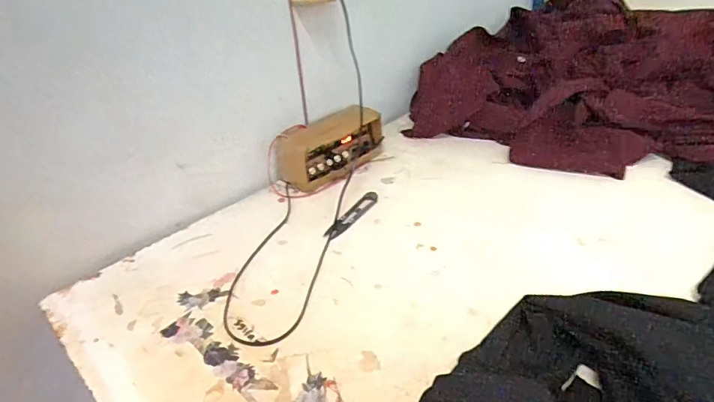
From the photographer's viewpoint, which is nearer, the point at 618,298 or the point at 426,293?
the point at 618,298

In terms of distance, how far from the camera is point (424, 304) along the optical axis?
1.710ft

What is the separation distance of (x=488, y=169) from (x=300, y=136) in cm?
31.1

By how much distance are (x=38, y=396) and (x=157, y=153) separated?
404mm

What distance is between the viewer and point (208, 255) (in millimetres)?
609

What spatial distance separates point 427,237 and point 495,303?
0.133 m

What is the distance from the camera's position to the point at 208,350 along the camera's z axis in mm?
490

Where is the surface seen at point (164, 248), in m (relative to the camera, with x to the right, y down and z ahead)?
(-0.262, 0.065, 0.629)

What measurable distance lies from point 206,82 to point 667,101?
2.408 feet

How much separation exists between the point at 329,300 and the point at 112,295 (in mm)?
268

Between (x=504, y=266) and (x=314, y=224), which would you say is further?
(x=314, y=224)

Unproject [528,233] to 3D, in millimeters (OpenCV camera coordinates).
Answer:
(229, 44, 617)

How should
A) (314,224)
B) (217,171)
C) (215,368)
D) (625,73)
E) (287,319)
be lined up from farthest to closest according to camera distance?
(625,73)
(217,171)
(314,224)
(287,319)
(215,368)

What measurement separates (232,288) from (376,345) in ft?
0.641

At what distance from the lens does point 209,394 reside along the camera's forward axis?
1.458 ft

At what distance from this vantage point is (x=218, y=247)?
0.622 metres

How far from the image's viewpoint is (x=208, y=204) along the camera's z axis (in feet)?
2.514

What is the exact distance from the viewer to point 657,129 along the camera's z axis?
2.429ft

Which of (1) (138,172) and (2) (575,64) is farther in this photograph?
(2) (575,64)

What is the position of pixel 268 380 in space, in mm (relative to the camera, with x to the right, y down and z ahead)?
(-88, 178, 457)

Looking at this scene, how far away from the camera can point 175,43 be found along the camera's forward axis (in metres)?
0.633

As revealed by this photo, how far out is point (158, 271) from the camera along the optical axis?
1.946 ft

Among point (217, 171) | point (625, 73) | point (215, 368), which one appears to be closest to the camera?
point (215, 368)
